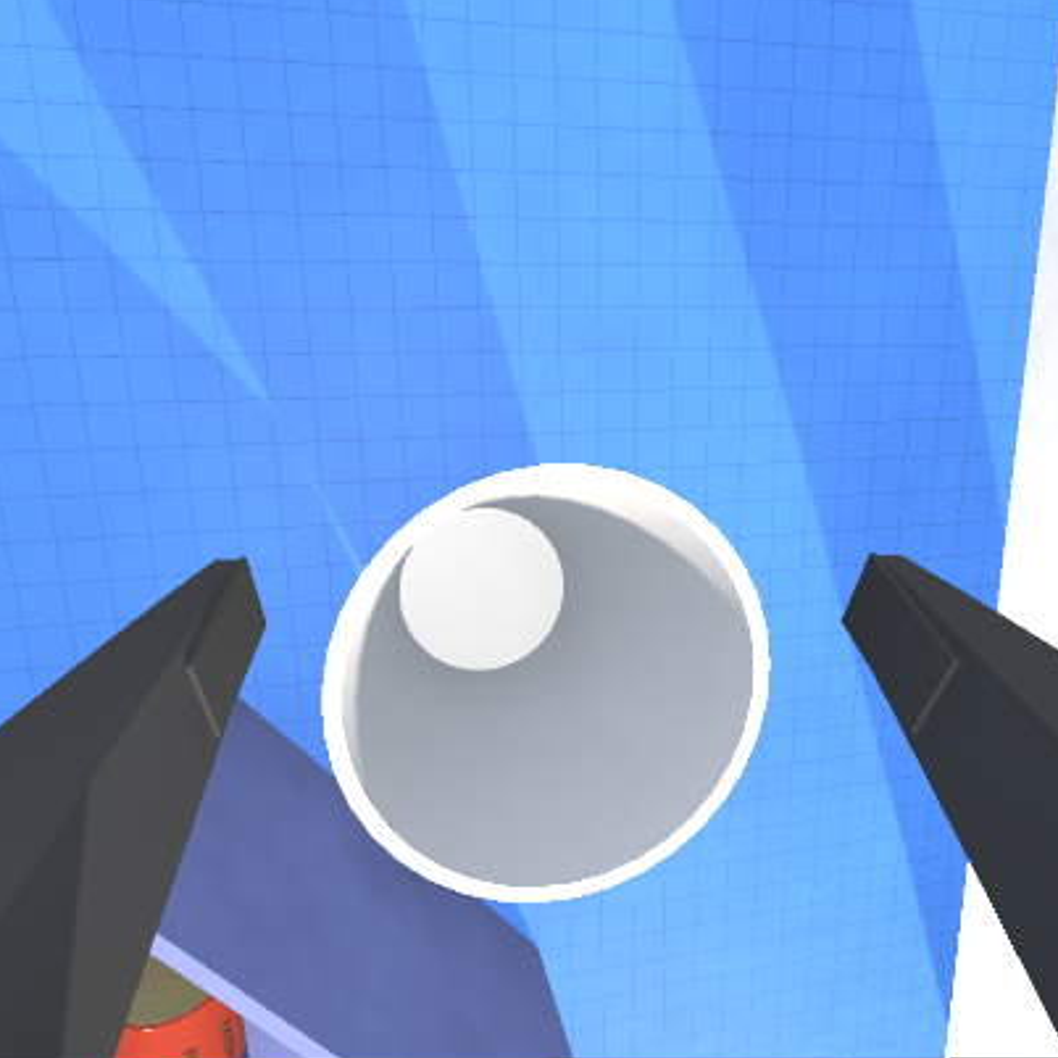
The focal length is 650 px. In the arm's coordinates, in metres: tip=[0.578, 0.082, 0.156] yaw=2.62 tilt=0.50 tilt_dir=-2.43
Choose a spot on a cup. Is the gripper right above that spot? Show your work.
Cup: at (546, 682)
Going straight down, the gripper lands at: (487, 534)
Offset right in the picture ≈ 0.013 m
Offset up in the picture ≈ -0.040 m
Picture right, in the arm's axes = (cos(yaw), sin(yaw)) = (cos(2.62), sin(2.62)) = (-0.867, 0.498)
Picture up, in the arm's axes = (-sin(yaw), cos(yaw)) = (-0.498, -0.867)
Move = offset right × picture right + offset up × picture up = 0.013 × (-0.867, 0.498) + (-0.040) × (-0.498, -0.867) = (0.009, 0.041) m
Target = tip + move = (0.578, 0.082) + (0.009, 0.041) = (0.587, 0.123) m
Length of the move = √(0.009² + 0.041²) = 0.042 m
Lined up (within 0.02 m)? 0.042 ≥ 0.02, so no
